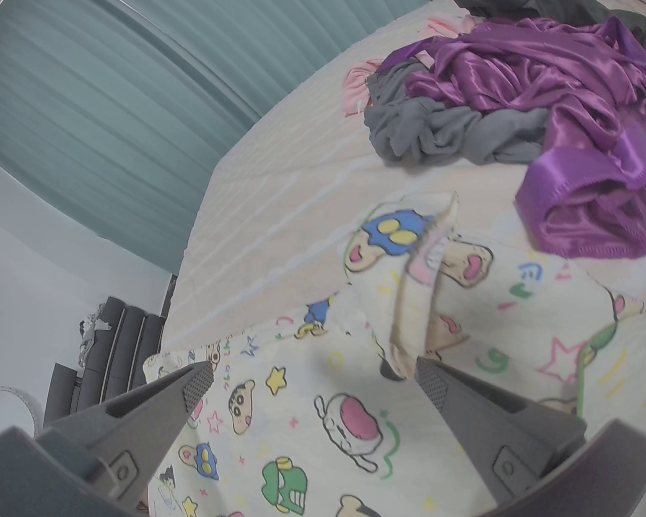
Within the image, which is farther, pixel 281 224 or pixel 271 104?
pixel 271 104

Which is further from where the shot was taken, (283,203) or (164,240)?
(164,240)

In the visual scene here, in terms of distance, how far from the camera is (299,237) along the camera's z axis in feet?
0.788

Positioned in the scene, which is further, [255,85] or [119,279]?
[119,279]

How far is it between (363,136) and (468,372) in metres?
0.275

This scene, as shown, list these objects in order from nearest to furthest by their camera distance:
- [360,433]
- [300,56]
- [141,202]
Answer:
[360,433], [300,56], [141,202]

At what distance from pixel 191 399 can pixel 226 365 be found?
162mm

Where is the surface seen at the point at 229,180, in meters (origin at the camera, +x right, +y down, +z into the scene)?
(-0.287, -0.242, 0.609)

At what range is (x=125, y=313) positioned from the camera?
1.290 metres

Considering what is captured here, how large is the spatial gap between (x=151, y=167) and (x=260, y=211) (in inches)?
56.84

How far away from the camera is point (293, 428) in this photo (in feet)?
0.438

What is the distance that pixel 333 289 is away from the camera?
178 millimetres

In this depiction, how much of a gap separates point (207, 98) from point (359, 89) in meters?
1.182

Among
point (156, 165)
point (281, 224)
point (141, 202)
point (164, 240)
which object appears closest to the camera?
point (281, 224)

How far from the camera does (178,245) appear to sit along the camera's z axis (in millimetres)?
1681

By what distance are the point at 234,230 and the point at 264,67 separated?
114.0cm

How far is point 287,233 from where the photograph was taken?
259 mm

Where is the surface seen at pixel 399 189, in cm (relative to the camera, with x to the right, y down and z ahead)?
(6.9, -6.1, 18.4)

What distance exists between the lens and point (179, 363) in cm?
28.3

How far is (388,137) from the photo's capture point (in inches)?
6.15

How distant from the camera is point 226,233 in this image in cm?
39.7

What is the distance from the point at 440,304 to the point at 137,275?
217.9 centimetres

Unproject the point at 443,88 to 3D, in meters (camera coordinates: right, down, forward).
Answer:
(0.102, -0.139, 0.138)
